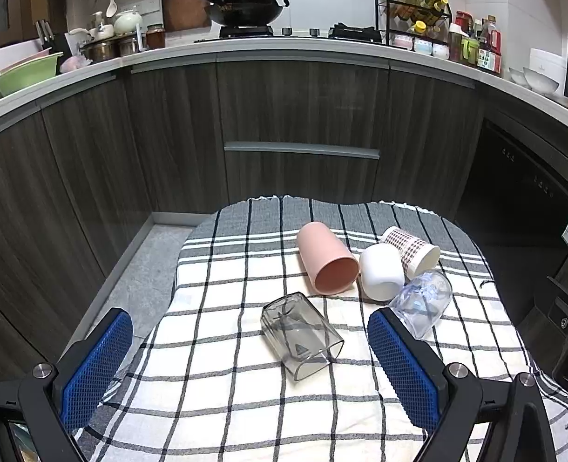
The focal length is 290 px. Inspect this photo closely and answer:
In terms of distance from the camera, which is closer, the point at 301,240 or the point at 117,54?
the point at 301,240

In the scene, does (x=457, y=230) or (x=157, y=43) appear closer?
(x=457, y=230)

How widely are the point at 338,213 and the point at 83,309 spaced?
86.3 cm

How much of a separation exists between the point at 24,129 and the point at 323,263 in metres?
0.76

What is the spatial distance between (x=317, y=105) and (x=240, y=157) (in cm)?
35.6

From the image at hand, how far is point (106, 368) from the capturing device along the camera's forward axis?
75 millimetres

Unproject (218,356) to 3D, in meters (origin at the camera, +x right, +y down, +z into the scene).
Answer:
(-0.080, 0.160, 0.332)

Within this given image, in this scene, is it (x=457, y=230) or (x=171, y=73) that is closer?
(x=457, y=230)

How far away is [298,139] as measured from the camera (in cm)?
101.1

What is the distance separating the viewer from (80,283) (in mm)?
760

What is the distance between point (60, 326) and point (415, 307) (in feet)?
3.03

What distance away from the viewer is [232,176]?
1.12 m

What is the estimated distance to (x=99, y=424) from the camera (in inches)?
8.87

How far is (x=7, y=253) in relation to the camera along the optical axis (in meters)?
0.45

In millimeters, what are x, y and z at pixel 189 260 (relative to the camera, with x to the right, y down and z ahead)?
(-161, 51, 470)

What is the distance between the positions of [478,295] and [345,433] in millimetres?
334

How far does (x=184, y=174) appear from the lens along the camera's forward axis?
1.13m

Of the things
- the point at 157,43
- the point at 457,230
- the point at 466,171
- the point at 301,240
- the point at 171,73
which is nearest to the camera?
the point at 301,240

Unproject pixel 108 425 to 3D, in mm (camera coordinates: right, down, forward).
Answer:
(-194, 229, 227)

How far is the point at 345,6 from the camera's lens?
1.11 meters

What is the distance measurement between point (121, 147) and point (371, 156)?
0.96 m

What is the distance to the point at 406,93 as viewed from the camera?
863mm

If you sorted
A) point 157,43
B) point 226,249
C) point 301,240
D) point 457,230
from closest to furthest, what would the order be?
1. point 301,240
2. point 226,249
3. point 457,230
4. point 157,43
